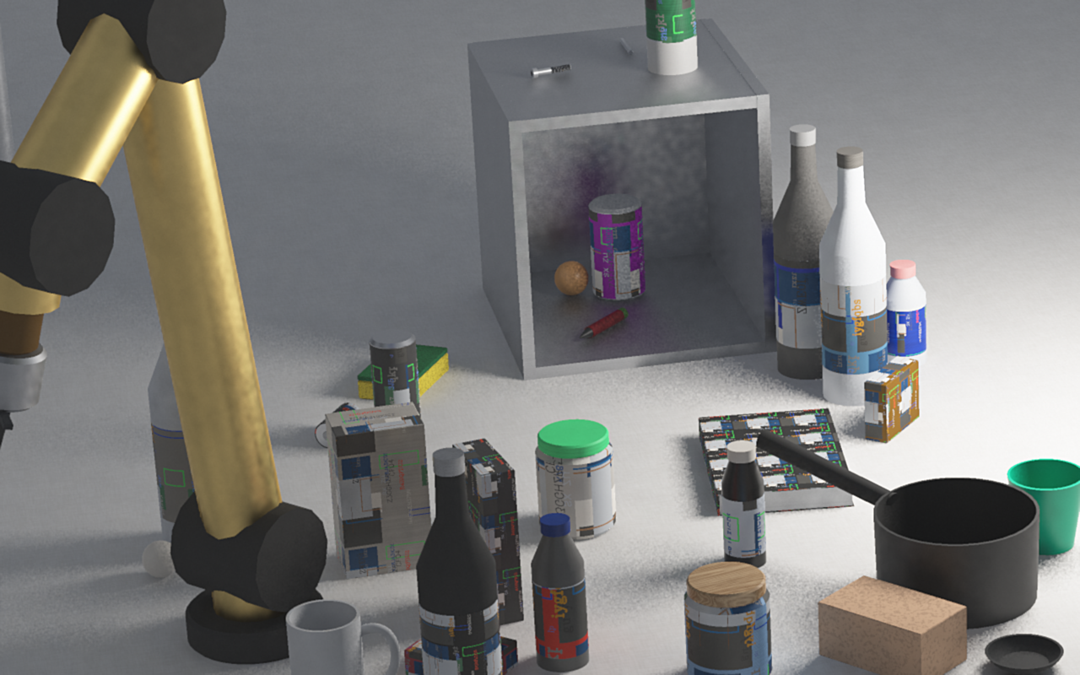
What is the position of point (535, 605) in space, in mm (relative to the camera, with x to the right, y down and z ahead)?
(-5, 268, 3744)

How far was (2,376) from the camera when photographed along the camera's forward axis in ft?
11.28

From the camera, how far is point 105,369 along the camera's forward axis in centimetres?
457.9

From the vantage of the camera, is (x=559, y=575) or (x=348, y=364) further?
(x=348, y=364)

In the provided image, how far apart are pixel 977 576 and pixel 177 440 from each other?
0.87m

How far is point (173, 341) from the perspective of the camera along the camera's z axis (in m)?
3.69

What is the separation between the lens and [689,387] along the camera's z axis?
4.43 meters

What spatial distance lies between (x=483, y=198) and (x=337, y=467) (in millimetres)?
800

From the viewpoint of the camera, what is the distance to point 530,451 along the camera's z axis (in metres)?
4.28

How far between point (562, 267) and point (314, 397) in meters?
0.40

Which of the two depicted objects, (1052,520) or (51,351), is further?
(51,351)

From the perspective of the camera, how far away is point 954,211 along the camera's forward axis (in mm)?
4939

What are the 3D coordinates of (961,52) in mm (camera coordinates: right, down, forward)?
(628, -424, 5574)

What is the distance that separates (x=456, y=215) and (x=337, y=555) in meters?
1.07

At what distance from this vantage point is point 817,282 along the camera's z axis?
438.4 cm

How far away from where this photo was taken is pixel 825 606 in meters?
3.73

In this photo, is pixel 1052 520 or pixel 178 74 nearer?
pixel 178 74
